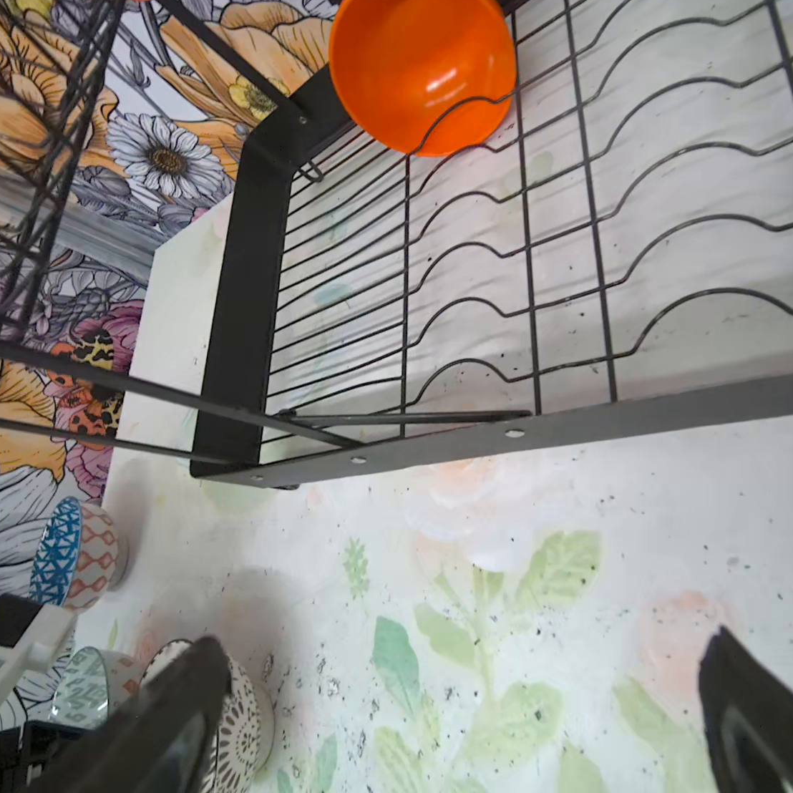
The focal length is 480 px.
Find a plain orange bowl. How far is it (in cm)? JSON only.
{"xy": [424, 51], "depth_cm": 29.9}
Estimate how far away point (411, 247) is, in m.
0.345
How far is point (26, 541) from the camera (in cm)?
56.7
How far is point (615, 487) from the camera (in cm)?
22.8
